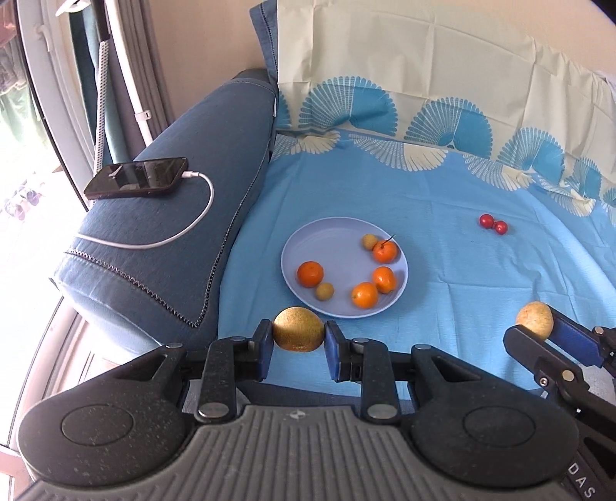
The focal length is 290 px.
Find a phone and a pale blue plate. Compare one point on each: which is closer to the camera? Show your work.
Phone: at (144, 178), depth: about 34.2 cm
Pale blue plate: at (330, 242), depth: about 48.3 cm
Comparison: 34.2 < 48.3
Closer: phone
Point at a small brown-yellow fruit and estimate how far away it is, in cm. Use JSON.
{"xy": [535, 317], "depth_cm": 11.6}
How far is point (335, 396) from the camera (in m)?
0.332
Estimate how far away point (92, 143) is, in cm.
79.3
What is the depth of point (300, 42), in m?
0.573
